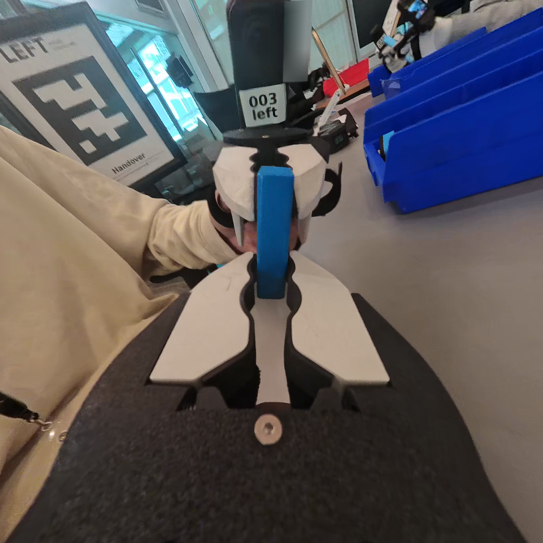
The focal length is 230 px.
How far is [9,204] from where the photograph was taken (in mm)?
246

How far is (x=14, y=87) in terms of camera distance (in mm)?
395

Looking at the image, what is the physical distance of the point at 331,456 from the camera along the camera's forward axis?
45 mm

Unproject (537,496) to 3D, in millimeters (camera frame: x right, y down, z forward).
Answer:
(117, 99, 100)

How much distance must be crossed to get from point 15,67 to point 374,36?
1.164 m

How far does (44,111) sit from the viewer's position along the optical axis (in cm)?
42.4

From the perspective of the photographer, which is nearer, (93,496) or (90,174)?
(93,496)

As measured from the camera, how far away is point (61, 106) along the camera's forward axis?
0.437m

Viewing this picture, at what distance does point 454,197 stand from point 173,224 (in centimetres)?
38.9

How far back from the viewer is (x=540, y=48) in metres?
0.306

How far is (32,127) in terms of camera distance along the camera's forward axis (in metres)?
0.418

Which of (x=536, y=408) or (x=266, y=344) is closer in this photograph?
(x=536, y=408)

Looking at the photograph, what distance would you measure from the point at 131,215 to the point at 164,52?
17.638ft

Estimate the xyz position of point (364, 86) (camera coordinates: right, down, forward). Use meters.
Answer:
(0.579, -1.157, 1.423)

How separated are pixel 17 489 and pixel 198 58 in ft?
17.920

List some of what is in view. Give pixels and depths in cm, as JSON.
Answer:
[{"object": "black-and-white marker board", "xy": [79, 103], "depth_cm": 45.2}, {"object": "grey table", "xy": [440, 293], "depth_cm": 19.1}, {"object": "beige sleeve", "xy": [188, 232], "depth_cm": 34.5}]

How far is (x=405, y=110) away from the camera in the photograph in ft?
1.223

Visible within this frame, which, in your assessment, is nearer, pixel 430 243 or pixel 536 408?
pixel 536 408
